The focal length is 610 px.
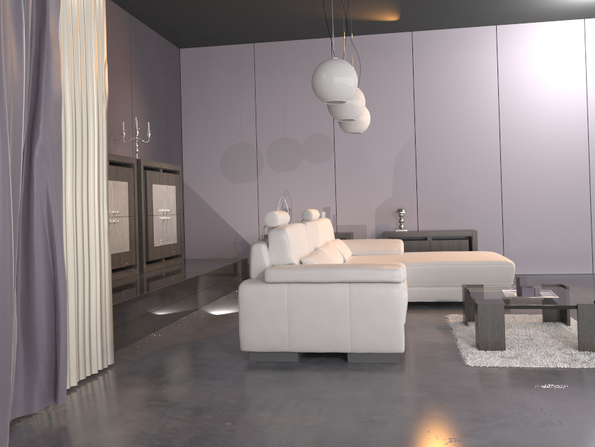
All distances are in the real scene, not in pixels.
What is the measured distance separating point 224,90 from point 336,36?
5.20 ft

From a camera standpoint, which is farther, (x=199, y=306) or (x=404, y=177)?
(x=404, y=177)

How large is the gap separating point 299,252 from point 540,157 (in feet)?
14.7

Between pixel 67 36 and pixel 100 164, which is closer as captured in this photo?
pixel 67 36

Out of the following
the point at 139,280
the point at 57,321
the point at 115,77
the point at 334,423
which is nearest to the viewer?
the point at 334,423

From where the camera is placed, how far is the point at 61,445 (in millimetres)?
2336

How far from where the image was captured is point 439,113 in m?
7.38

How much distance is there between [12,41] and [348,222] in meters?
5.56

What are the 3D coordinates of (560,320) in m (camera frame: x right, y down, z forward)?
(1.86, 0.69, 4.33)

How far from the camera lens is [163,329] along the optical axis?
15.0ft

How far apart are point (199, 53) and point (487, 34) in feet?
11.9

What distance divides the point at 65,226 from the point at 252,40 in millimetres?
5162

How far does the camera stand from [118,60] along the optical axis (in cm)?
617

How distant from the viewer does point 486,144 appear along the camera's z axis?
7.30 metres

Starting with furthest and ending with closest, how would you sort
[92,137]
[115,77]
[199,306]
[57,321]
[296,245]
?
1. [115,77]
2. [199,306]
3. [296,245]
4. [92,137]
5. [57,321]

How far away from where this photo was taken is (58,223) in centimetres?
267

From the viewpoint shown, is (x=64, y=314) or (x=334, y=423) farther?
(x=64, y=314)

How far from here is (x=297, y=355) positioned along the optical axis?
11.5ft

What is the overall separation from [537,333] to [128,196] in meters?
3.53

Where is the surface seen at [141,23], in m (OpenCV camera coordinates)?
(-1.74, -2.24, 6.75)

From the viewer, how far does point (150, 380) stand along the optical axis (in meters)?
3.19

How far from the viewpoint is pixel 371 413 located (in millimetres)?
2591

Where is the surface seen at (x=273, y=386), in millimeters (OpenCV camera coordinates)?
(-116, 799, 3017)
